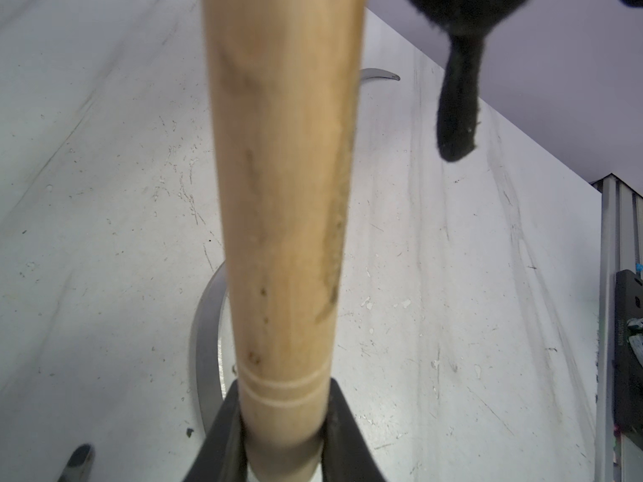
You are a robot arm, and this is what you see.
Camera distance of the surface at [130, 342]?
around 159 mm
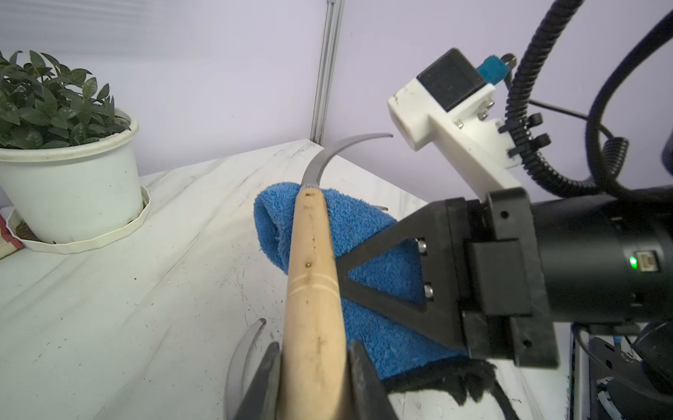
Camera distance of the surface at [280, 373]?
around 79 mm
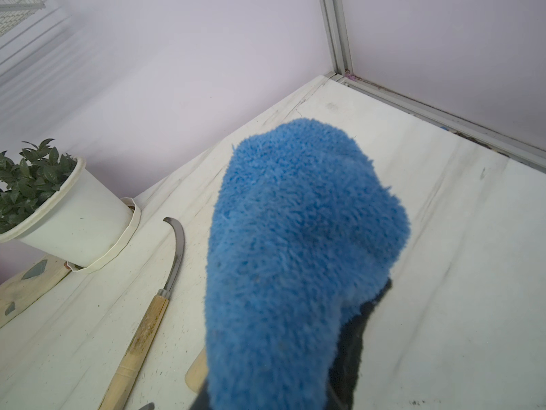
Camera distance of the surface at [282, 84]?
around 542 mm
